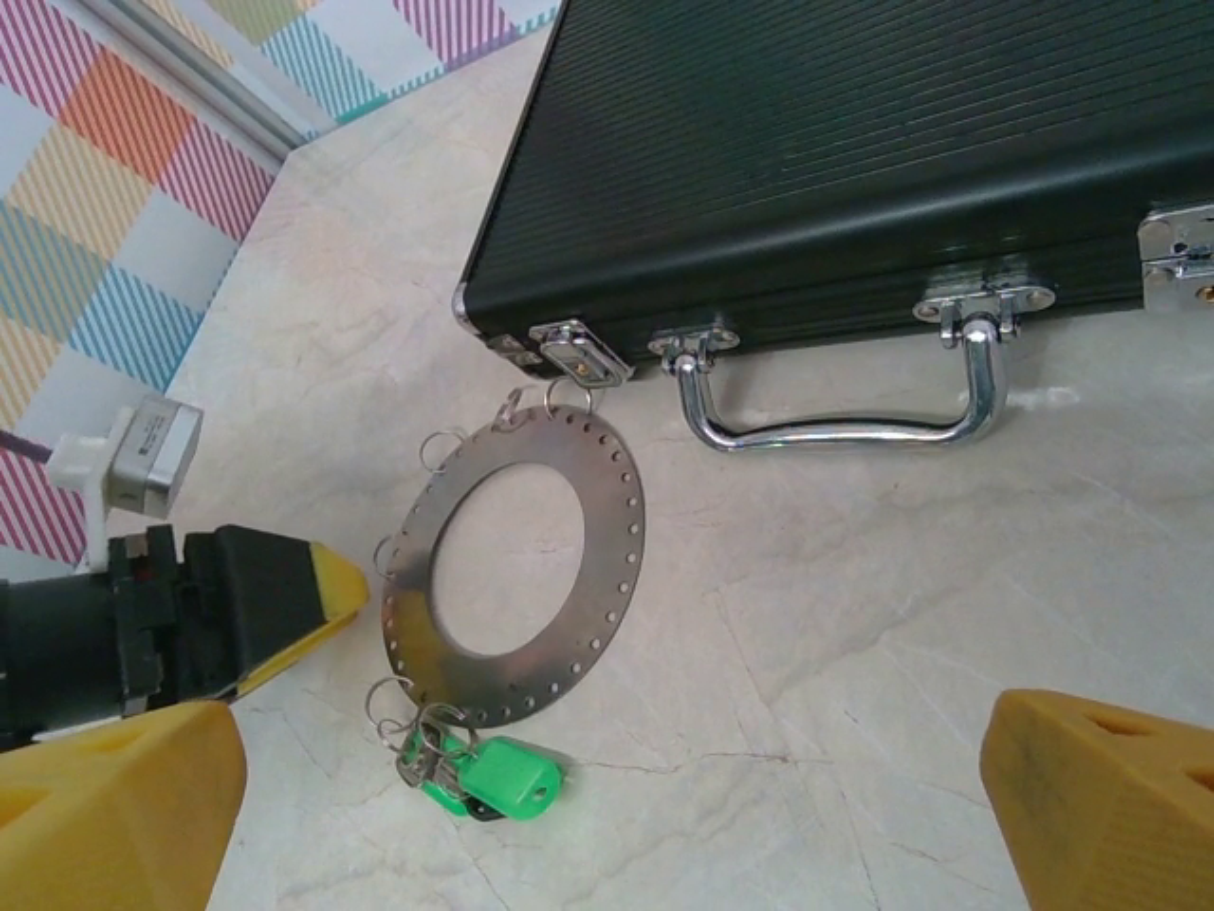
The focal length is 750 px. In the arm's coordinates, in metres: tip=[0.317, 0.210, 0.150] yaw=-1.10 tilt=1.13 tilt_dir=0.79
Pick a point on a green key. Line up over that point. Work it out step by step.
Green key: at (497, 780)
Spot straight below the gripper: (914, 838)
Error right in the picture ≈ -0.131 m
Error up in the picture ≈ 0.025 m
Picture right, in the arm's axes = (cos(yaw), sin(yaw)) = (cos(-1.10), sin(-1.10)) = (0.454, -0.891)
Picture up, in the arm's axes = (-sin(yaw), cos(yaw)) = (0.891, 0.454)
Move = error right · picture right + error up · picture up = -0.131 · (0.454, -0.891) + 0.025 · (0.891, 0.454) = (-0.037, 0.128) m
Target = tip + move = (0.317, 0.210) + (-0.037, 0.128) = (0.280, 0.338) m
Distance to move = √((-0.037)² + 0.128²) = 0.133 m
Lined up already (within 0.02 m)? 0.133 ≥ 0.02, so no
